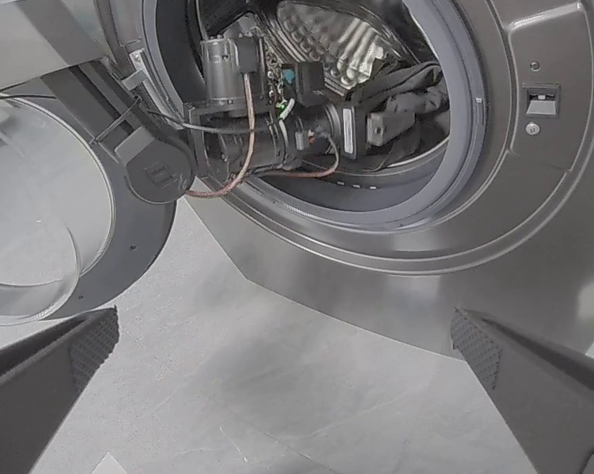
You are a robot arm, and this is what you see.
<question>Tell me if the spot at 216,431 is farther away than the spot at 127,38. (Y/N)</question>
<answer>Y</answer>
<question>Camera distance of the spot at 338,459, in millimeters? Digits only.</question>
<answer>516</answer>
<question>Is the spot at 366,446 farther from the camera than the spot at 48,165? (Y/N)</question>
<answer>Y</answer>
<question>Where along the depth axis is the spot at 7,134, counting from the camera, in millimeters? Digits only.</question>
<answer>317</answer>
<question>Report the depth value at the spot at 266,179. [millimeters] Digits only.</question>
<answer>419</answer>
